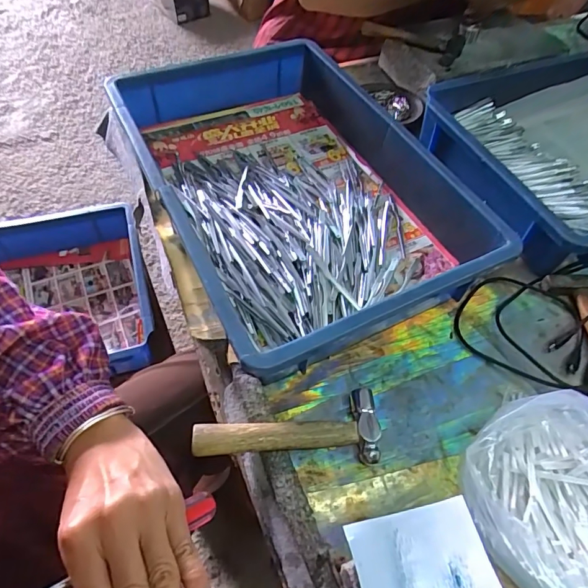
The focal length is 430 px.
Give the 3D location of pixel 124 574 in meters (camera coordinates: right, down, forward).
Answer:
(-0.095, 0.157, 0.243)

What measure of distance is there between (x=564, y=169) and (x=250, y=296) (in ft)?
1.334

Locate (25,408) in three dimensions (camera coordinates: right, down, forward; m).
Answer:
(-0.183, 0.078, 0.295)

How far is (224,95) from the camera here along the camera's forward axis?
612 mm

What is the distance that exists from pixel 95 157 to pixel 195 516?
4.225 ft

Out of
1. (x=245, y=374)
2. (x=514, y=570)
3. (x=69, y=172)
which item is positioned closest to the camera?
(x=514, y=570)

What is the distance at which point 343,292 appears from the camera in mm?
439

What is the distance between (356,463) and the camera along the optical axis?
1.183ft

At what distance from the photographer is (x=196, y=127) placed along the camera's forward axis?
0.597 meters

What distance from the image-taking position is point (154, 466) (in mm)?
288

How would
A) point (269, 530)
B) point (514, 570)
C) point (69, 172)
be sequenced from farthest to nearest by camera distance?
point (69, 172), point (269, 530), point (514, 570)

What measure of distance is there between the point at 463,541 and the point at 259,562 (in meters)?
0.554

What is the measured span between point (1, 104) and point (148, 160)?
133.2 cm

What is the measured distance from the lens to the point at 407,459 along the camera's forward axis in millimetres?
365

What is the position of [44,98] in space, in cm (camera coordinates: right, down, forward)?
(-83.6, -65.6, 145.4)

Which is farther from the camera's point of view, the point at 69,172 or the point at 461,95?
the point at 69,172

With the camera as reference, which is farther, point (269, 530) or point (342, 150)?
point (342, 150)

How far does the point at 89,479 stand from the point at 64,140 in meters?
1.373

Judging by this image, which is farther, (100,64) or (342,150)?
(100,64)

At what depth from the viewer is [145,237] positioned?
1.151 m

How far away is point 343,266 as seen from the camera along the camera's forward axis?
46.2 cm

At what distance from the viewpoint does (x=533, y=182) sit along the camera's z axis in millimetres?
512

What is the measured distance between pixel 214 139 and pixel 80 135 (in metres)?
1.016
